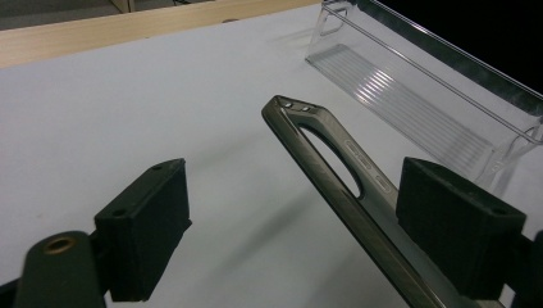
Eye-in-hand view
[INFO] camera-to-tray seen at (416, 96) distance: 330 mm.
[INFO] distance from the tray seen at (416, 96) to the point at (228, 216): 263 mm.
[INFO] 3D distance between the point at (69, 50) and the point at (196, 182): 238 mm.
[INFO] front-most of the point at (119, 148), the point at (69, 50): The point at (119, 148).
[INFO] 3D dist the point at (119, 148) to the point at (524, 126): 405 mm.
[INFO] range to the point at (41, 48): 306 mm.
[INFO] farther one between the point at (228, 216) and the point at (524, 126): The point at (524, 126).
